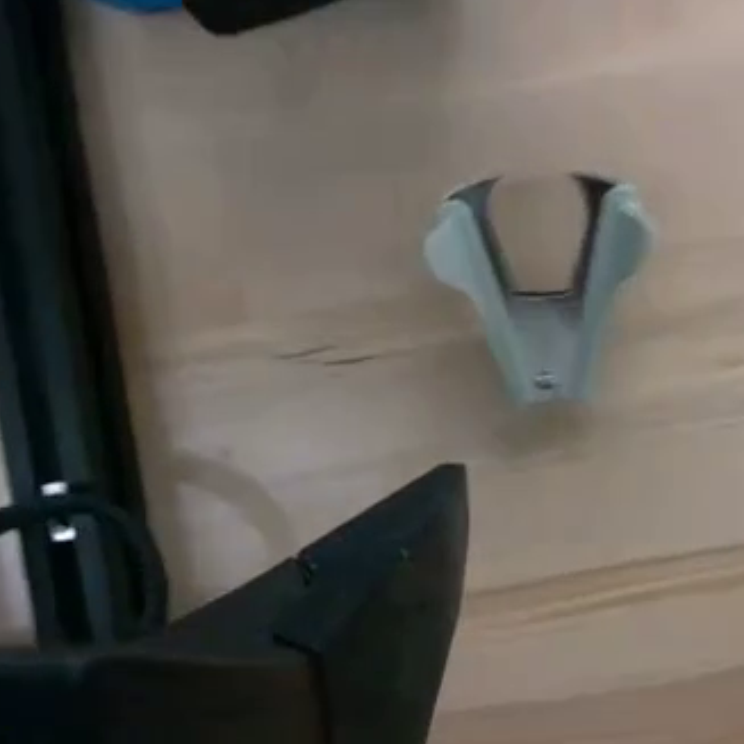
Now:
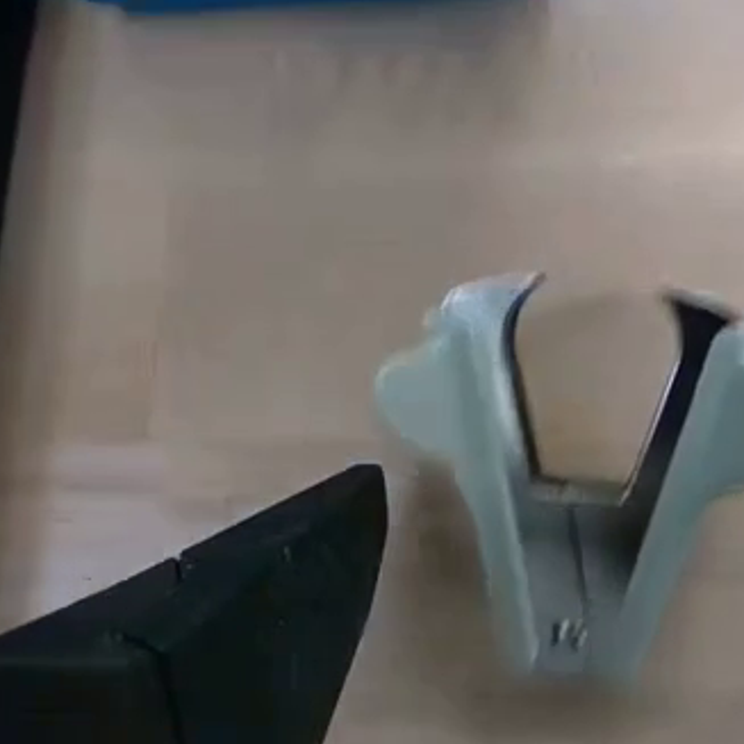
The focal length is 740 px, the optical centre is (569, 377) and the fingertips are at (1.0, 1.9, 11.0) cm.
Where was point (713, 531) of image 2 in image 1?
[620, 307]
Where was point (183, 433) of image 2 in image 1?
[270, 312]
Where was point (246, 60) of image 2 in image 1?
[245, 46]
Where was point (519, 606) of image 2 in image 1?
[517, 370]
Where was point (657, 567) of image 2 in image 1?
[590, 333]
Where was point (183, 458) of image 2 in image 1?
[276, 328]
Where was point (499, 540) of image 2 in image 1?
[499, 334]
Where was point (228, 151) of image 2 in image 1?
[248, 115]
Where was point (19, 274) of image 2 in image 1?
[117, 224]
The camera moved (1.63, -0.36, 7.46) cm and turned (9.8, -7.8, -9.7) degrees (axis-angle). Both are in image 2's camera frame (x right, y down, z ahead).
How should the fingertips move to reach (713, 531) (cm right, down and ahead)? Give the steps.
In image 1: (620, 307)
Lens distortion: small
Corrected for the turn = (620, 307) rotated by (-9.8, 7.8, 9.7) degrees = (723, 452)
Disparity in y = 452 - 531 = -79 px
Pixels from centre = 452 - 377 = 75 px
Depth = (focal length * move down - pixels from centre * move ahead) / disparity = (740 * (-0.36) - 75 * 7.46) / (-79) = (-266.4 - 559.5) / (-79) = -825.9 / (-79) = 10.5 cm
Right of the camera = (x - centre x) * depth / focal length = (713 - 569) * 10.5 / 740 = 2.0 cm
Down from the camera = (y - centre y) * depth / focal length = (531 - 377) * 10.5 / 740 = 2.2 cm
From the fingertips = (right, down, depth) - fingertips = (2.0, 2.2, 10.5) - (1.0, 1.9, 11.0) = (1.0, 0.3, -0.5) cm
Between the fingers? yes
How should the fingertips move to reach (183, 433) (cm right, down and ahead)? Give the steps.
In image 1: (270, 312)
Lens distortion: small
Corrected for the turn = (270, 312) rotated by (-9.8, 7.8, 9.7) degrees = (387, 400)
Disparity in x = 387 - 183 = 204 px
Pixels from centre = 387 - 569 = -182 px
Depth = (focal length * move right - pixels from centre * move ahead) / disparity = (740 * 1.63 - (-182) * 7.46) / 204 = (1206.2 - (-1357.72)) / 204 = 2563.92 / 204 = 12.6 cm
Right of the camera = (x - centre x) * depth / focal length = (183 - 569) * 12.6 / 740 = -6.6 cm
Down from the camera = (y - centre y) * depth / focal length = (433 - 377) * 12.6 / 740 = 1.0 cm
From the fingertips = (right, down, depth) - fingertips = (-6.6, 1.0, 12.6) - (1.0, 1.9, 11.0) = (-7.6, -0.9, 1.6) cm
Between the fingers? no
